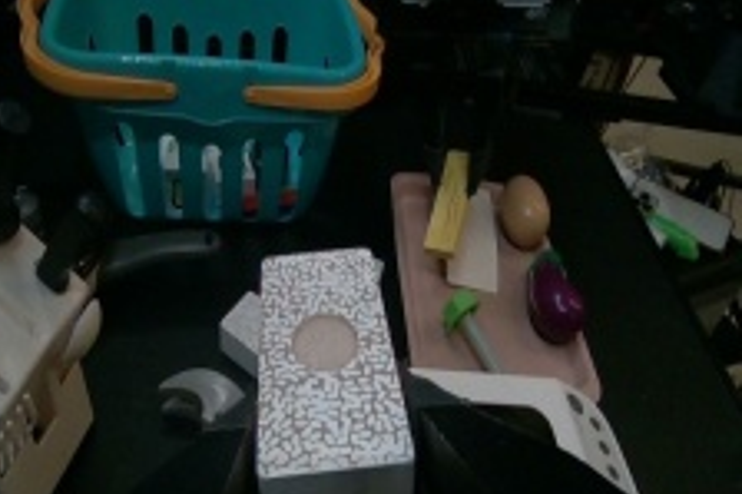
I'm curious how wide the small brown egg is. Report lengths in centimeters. Somewhere near 4.5 cm.
